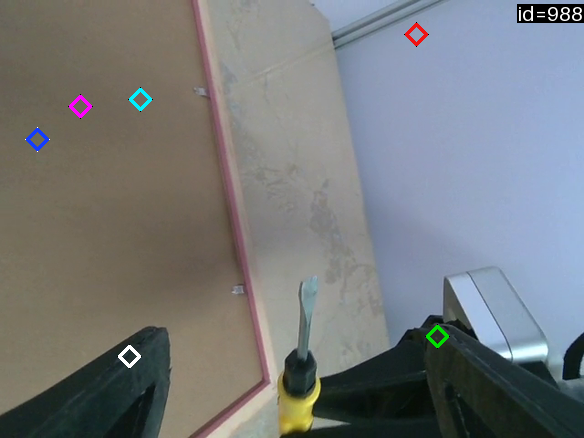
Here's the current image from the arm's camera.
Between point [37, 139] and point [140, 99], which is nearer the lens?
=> point [37, 139]
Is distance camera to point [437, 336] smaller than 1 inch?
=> no
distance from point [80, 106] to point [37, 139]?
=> around 1.6 inches
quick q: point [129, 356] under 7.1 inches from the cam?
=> yes
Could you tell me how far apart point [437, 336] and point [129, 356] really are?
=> around 2.8 inches
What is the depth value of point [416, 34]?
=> around 28.2 inches
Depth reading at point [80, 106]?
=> around 9.9 inches
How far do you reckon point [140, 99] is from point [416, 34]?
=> around 24.8 inches
